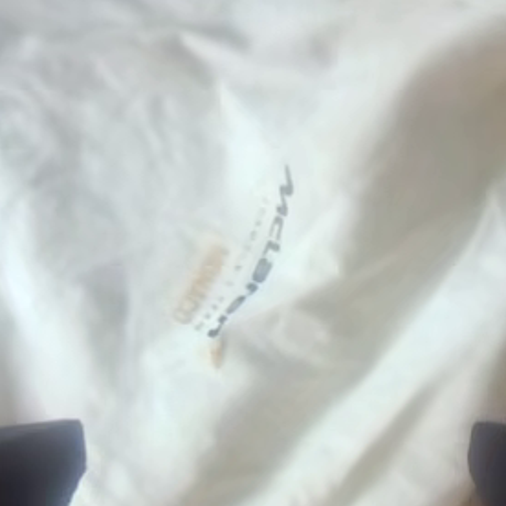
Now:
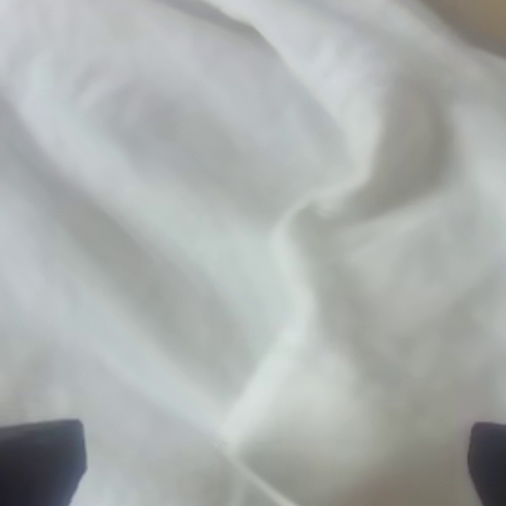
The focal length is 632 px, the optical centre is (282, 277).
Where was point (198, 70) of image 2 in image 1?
out of view
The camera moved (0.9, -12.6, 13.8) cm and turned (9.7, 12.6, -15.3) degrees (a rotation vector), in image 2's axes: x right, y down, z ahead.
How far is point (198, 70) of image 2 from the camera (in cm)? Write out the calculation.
In image 1: out of view, so can't triangulate
Depth by eye: about 19.1 cm
